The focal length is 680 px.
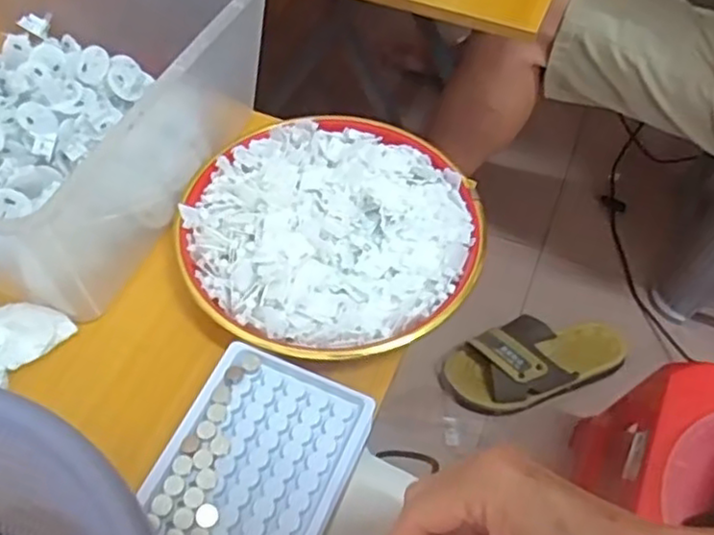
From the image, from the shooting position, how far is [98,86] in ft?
1.850

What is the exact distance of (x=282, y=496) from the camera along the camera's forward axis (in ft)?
1.233

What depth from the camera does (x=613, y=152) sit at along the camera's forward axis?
119.8 cm

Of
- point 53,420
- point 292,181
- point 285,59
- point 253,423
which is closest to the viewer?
point 53,420

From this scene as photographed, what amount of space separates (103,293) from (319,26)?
961mm

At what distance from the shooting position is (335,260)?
477mm

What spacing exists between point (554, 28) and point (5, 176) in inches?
23.30

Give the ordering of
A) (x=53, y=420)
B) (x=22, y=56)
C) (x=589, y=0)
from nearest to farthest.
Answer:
(x=53, y=420), (x=22, y=56), (x=589, y=0)

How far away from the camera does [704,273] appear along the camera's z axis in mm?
995

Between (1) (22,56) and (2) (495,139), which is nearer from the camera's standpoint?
(1) (22,56)

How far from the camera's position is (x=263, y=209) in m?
0.483

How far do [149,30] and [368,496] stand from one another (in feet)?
1.550

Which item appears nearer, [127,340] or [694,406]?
[127,340]

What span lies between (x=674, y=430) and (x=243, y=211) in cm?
46.3

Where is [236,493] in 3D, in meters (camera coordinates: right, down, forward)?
(-0.066, 0.123, 0.375)

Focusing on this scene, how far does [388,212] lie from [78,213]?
0.740 ft

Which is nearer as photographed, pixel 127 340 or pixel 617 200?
pixel 127 340

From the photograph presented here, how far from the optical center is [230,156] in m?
0.522

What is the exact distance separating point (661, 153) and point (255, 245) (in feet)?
3.104

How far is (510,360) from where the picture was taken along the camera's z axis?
94.8cm

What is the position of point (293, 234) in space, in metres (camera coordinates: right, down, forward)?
(-0.045, -0.023, 0.470)

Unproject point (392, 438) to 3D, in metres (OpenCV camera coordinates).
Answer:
(0.046, 0.229, 0.932)

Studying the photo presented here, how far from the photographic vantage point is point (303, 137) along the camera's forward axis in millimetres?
535
